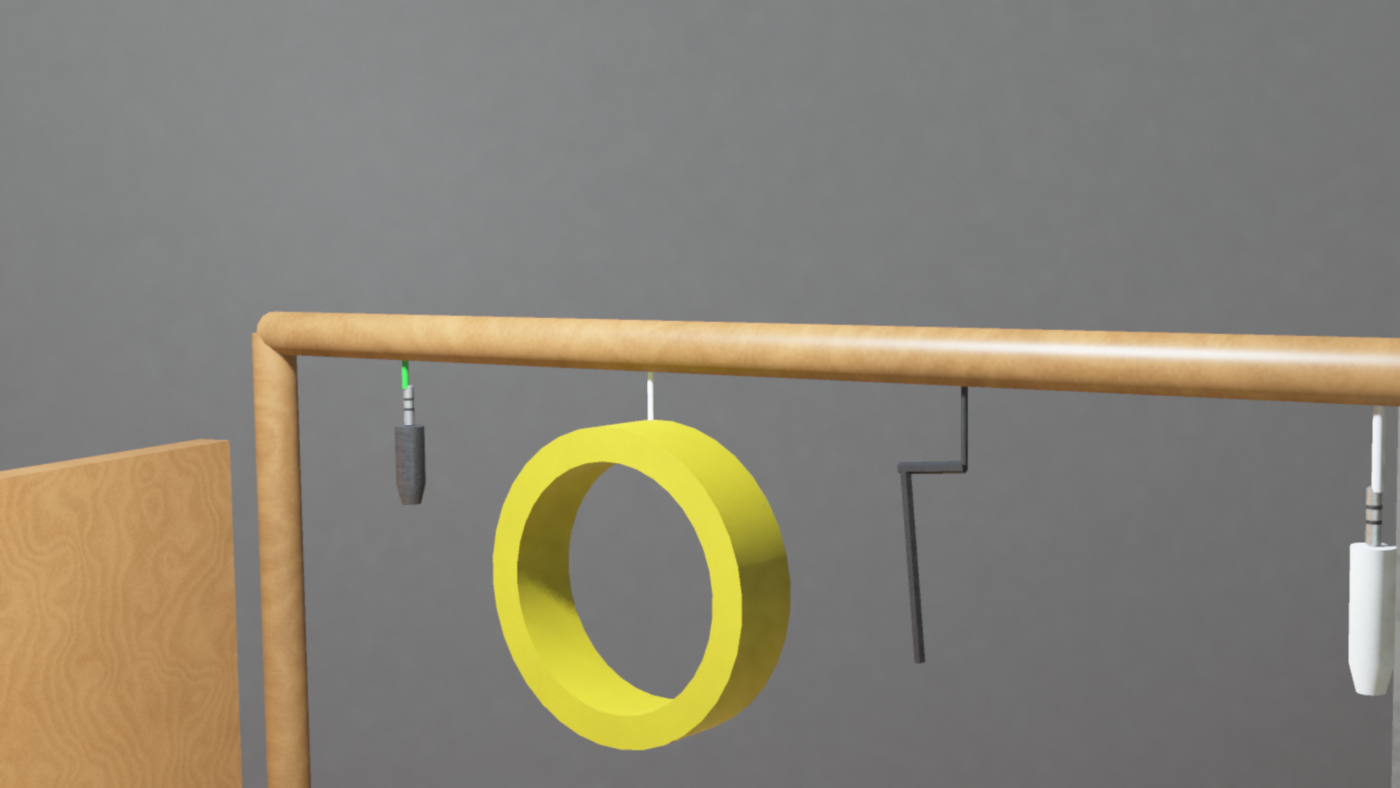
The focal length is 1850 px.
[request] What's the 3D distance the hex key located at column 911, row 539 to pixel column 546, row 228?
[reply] 10.0 ft
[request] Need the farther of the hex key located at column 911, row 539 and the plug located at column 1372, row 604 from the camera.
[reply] The hex key
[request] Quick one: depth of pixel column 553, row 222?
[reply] 11.6 ft
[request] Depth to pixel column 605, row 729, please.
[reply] 1.8 ft
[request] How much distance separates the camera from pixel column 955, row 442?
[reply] 12.1 ft
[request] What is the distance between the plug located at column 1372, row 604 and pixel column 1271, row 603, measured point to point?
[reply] 11.7 ft
